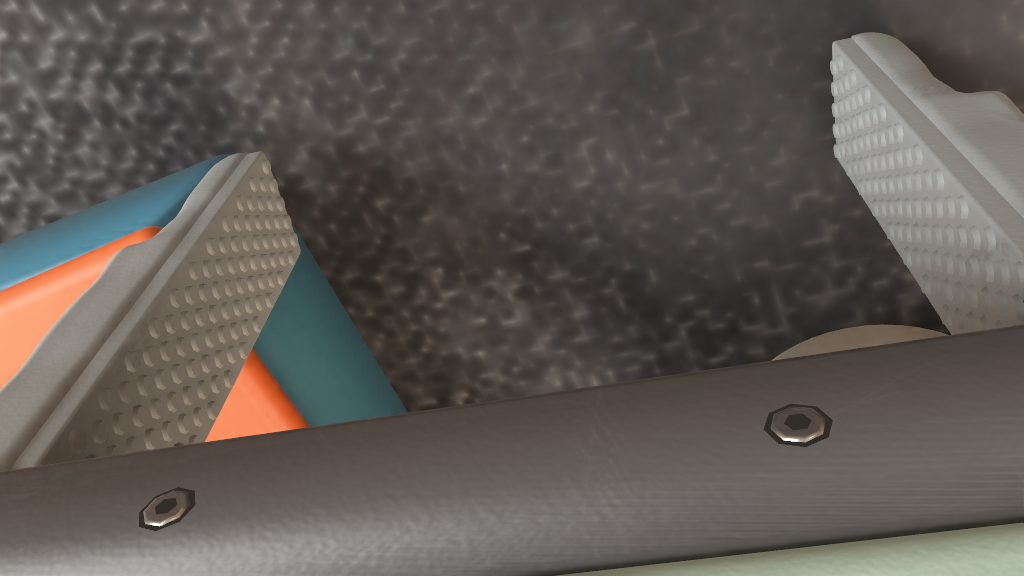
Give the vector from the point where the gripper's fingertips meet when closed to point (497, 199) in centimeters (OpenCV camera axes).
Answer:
(-1.0, 0.7, 1.8)

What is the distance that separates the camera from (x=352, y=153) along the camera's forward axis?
0.664 ft

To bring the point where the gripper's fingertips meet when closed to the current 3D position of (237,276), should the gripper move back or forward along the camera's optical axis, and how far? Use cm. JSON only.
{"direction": "back", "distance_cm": 1.9}

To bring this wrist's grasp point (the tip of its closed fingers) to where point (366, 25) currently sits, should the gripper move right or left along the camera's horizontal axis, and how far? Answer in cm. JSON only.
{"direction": "left", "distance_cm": 3.6}

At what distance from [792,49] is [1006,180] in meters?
0.070

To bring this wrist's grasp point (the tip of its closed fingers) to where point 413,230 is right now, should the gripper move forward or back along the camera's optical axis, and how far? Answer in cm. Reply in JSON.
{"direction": "forward", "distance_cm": 2.6}

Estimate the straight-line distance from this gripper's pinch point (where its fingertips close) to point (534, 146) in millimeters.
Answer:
10

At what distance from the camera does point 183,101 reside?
8.00 inches

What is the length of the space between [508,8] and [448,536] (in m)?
0.134

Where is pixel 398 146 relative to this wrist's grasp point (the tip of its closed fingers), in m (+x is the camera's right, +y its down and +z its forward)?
(-0.031, -0.004, 0.016)

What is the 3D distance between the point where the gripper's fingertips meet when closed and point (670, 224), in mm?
33

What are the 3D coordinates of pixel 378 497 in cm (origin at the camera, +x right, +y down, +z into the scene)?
(-1.0, 1.6, 7.1)

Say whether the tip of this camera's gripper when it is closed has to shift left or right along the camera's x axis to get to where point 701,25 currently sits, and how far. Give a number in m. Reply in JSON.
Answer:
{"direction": "right", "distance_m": 0.029}

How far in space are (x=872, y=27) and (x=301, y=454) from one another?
13.8cm

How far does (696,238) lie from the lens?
19.8 centimetres

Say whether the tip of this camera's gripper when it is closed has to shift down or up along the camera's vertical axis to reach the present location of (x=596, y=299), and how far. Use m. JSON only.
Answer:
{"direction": "down", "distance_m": 0.029}

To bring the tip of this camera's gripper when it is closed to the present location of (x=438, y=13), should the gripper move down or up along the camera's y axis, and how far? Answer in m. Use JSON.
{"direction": "up", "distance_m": 0.028}

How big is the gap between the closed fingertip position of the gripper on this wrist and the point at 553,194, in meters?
0.016

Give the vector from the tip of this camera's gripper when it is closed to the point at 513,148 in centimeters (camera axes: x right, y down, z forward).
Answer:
(-0.7, -0.3, 1.1)

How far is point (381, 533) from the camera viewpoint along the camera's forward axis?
6.7cm
